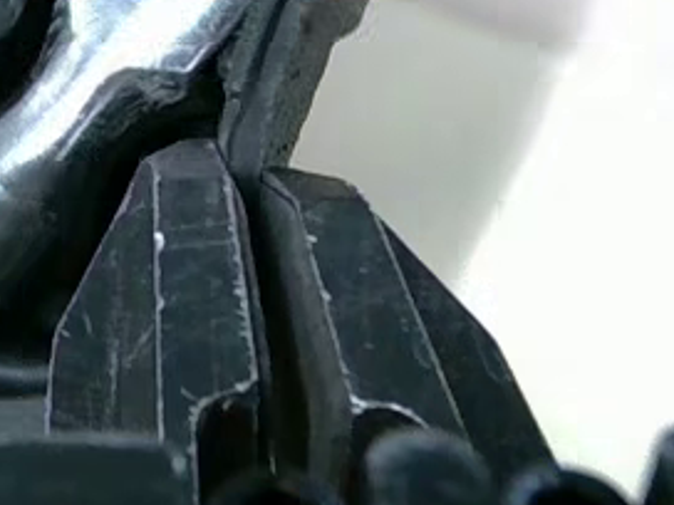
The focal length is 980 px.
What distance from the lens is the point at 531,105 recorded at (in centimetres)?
20.1

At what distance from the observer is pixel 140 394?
67 mm

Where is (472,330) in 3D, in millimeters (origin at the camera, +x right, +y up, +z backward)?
(10, -6, -77)

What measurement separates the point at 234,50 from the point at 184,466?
6.5cm

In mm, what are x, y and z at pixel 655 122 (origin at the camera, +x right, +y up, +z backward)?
(62, 26, -203)

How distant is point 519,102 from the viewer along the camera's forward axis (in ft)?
0.659

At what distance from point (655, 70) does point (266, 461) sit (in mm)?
168

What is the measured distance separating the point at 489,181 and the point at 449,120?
0.051 ft

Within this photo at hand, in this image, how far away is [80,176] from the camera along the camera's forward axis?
118mm

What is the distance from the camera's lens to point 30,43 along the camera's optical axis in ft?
0.401

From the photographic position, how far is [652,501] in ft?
0.212

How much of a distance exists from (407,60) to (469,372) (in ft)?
0.454

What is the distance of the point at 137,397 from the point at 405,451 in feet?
0.059

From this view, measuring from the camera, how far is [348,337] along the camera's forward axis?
73 mm

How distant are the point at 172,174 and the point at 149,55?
0.068 ft

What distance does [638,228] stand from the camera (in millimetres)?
187

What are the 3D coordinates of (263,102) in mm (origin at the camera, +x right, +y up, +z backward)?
(-8, 17, -112)

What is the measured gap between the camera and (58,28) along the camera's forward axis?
0.387ft
